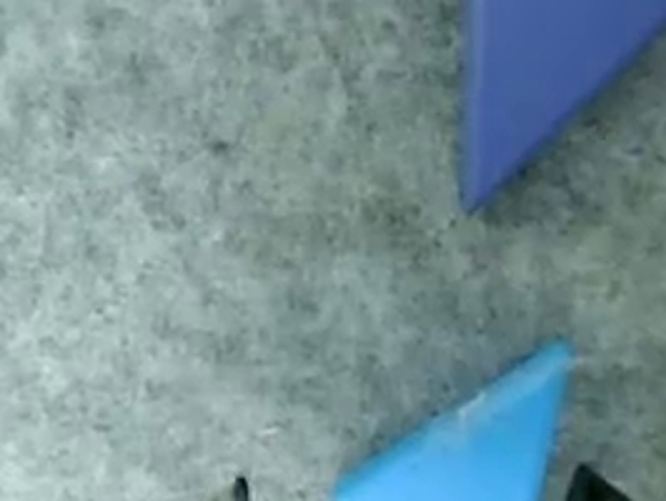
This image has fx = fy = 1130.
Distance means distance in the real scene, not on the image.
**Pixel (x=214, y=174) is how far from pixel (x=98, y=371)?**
3 centimetres

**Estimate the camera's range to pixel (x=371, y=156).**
14 centimetres

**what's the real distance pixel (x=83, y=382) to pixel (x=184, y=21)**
5 centimetres

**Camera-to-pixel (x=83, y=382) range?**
14 centimetres

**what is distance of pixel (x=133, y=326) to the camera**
14 centimetres

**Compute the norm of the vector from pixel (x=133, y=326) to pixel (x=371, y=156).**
4 centimetres

